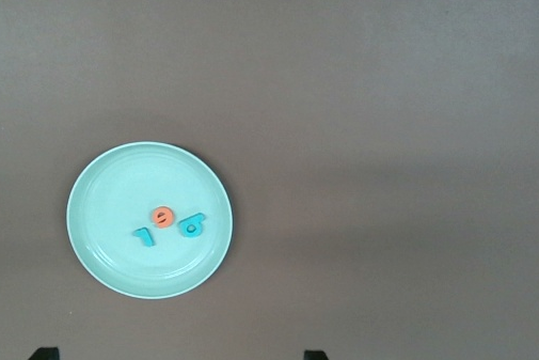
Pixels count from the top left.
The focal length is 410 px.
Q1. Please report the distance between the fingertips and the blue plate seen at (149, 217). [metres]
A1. 0.363 metres

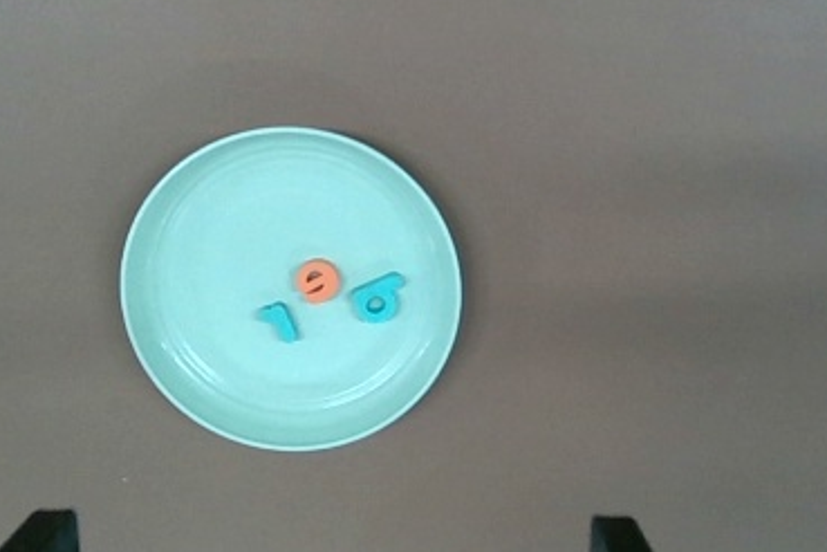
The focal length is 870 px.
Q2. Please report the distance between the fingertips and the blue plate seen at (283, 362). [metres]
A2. 0.381 metres

